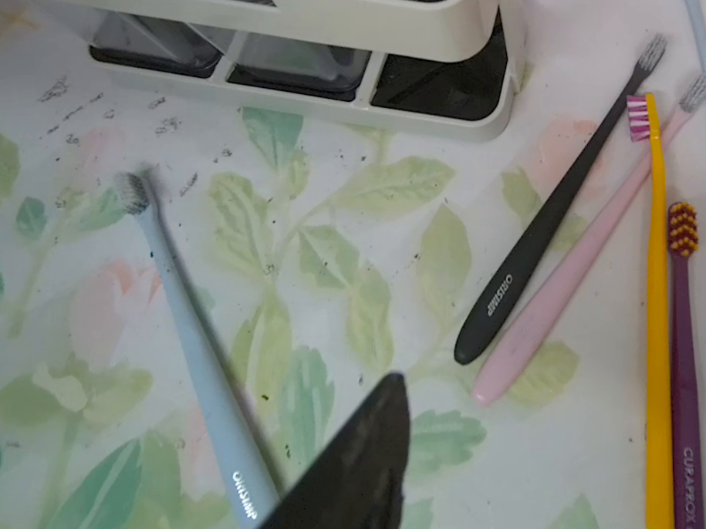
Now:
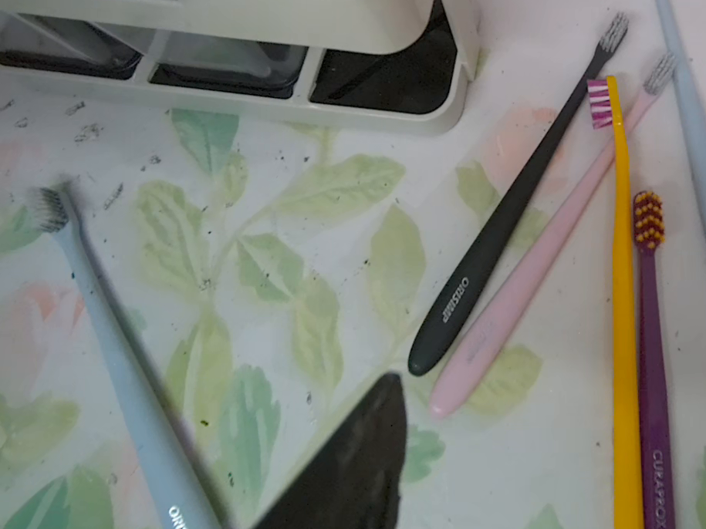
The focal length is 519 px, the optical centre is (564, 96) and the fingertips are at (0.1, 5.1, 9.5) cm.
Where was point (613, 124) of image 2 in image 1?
[650, 138]
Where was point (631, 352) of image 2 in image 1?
[664, 354]
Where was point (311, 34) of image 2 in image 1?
[390, 41]
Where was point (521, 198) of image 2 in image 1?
[562, 204]
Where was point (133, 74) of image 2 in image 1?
[213, 73]
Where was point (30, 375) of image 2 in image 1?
[110, 344]
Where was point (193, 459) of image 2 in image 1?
[254, 429]
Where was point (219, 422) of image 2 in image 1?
[278, 397]
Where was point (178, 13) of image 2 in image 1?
[273, 18]
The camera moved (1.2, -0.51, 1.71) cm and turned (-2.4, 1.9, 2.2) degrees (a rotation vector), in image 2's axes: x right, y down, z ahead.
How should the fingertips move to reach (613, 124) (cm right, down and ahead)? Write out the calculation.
In image 1: (650, 138)
Lens distortion: small
Corrected for the turn = (650, 138) rotated by (2.4, -1.9, -2.2) degrees = (633, 113)
Parallax in x = 633 - 613 = 20 px
Pixels from centre = 633 - 564 = 69 px
Depth = (focal length × move right - pixels from centre × move ahead) / parallax = (519 × 1.2 - 69 × 1.71) / 20 = (622.8 - 117.99) / 20 = 504.81 / 20 = 25.2 cm
Right of the camera = (x - centre x) × depth / focal length = (613 - 564) × 25.2 / 519 = 2.4 cm
Down from the camera = (y - centre y) × depth / focal length = (124 - 96) × 25.2 / 519 = 1.4 cm
Offset = (right, down, depth) - fingertips = (2.4, 1.4, 25.2) - (0.1, 5.1, 9.5) = (2.3, -3.7, 15.7) cm
If I closed now, would that point be between the fingertips? no
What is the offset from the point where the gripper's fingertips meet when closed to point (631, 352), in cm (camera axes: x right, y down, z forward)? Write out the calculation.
In image 1: (664, 354)
Lens distortion: small
Corrected for the turn = (664, 354) rotated by (2.4, -1.9, -2.2) degrees = (654, 322)
Parallax in y = 322 - 352 = -30 px
Pixels from centre = 322 - 96 = 226 px
Depth = (focal length × move down - pixels from centre × move ahead) / parallax = (519 × (-0.51) - 226 × 1.71) / (-30) = (-264.69 - 386.46) / (-30) = -651.15 / (-30) = 21.7 cm
Right of the camera ≈ 2.8 cm
Down from the camera ≈ 10.0 cm
Offset = (right, down, depth) - fingertips = (2.8, 10.0, 21.7) - (0.1, 5.1, 9.5) = (2.7, 4.9, 12.2) cm
If I closed now, would that point be between the fingertips? no
